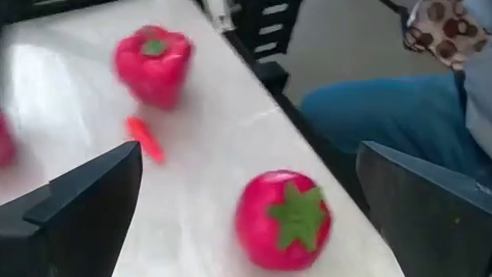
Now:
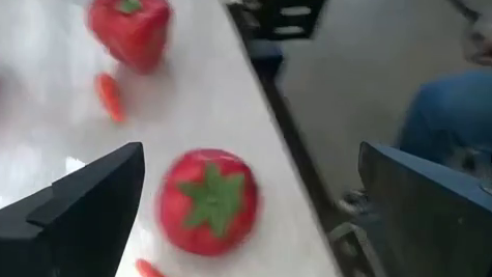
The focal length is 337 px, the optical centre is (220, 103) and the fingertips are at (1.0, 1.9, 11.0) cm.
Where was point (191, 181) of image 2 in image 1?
[270, 203]
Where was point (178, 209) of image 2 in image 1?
[266, 230]
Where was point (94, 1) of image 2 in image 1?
[119, 48]
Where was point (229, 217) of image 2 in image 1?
[315, 231]
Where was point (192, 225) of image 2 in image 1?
[285, 243]
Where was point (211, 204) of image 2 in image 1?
[296, 221]
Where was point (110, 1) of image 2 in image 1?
[135, 46]
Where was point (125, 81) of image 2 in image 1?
[152, 120]
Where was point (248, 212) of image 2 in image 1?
[325, 225]
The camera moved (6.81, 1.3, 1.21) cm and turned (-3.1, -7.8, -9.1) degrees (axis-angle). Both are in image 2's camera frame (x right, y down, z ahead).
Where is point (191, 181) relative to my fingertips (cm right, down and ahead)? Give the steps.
Match in image 1: (270, 203)
Lens distortion: small
With the camera's turn undone = (270, 203) rotated by (3.1, 7.8, 9.1) degrees = (301, 196)
Parallax in x = 301 - 191 = 110 px
Pixels from centre = 301 - 220 = 81 px
Depth = (focal length · move right - pixels from centre · move ahead) / parallax = (337 · 6.81 - 81 · 1.21) / 110 = (2294.97 - 98.01) / 110 = 2196.96 / 110 = 20.0 cm
Right of the camera = (x - centre x) · depth / focal length = (191 - 220) · 20.0 / 337 = -1.7 cm
Down from the camera = (y - centre y) · depth / focal length = (181 - 103) · 20.0 / 337 = 4.6 cm
From the fingertips = (right, down, depth) - fingertips = (-1.7, 4.6, 20.0) - (1.0, 1.9, 11.0) = (-2.7, 2.7, 9.0) cm
Would the fingertips close on that exact spot? no
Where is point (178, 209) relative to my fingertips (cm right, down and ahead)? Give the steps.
Match in image 1: (266, 230)
Lens distortion: small
With the camera's turn undone = (266, 230) rotated by (3.1, 7.8, 9.1) degrees = (293, 222)
Parallax in x = 293 - 178 = 115 px
Pixels from centre = 293 - 220 = 73 px
Depth = (focal length · move right - pixels from centre · move ahead) / parallax = (337 · 6.81 - 73 · 1.21) / 115 = (2294.97 - 88.33) / 115 = 2206.64 / 115 = 19.2 cm
Right of the camera = (x - centre x) · depth / focal length = (178 - 220) · 19.2 / 337 = -2.4 cm
Down from the camera = (y - centre y) · depth / focal length = (209 - 103) · 19.2 / 337 = 6.0 cm
From the fingertips = (right, down, depth) - fingertips = (-2.4, 6.0, 19.2) - (1.0, 1.9, 11.0) = (-3.4, 4.1, 8.2) cm
Would the fingertips close on that exact spot? no
